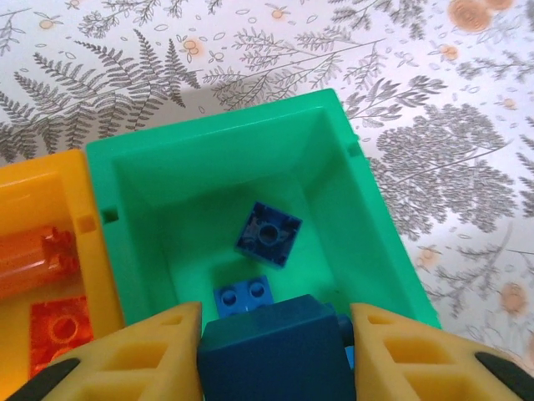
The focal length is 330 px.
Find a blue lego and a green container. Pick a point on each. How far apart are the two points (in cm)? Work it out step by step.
Blue lego: at (268, 236), depth: about 19.4 cm
Green container: at (178, 187), depth: about 19.2 cm
Gap in the image plane: about 6.0 cm
Depth gap = 19.4 - 19.2 = 0.2 cm
Straight-line distance = sqrt(gap in the image plane^2 + depth gap^2) = sqrt(6.0^2 + 0.2^2) = 6.0 cm
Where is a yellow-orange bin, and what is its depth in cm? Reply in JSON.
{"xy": [45, 191], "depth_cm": 14.2}
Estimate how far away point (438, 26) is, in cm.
28.9
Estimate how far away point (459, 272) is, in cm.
22.7
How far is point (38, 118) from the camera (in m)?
0.221
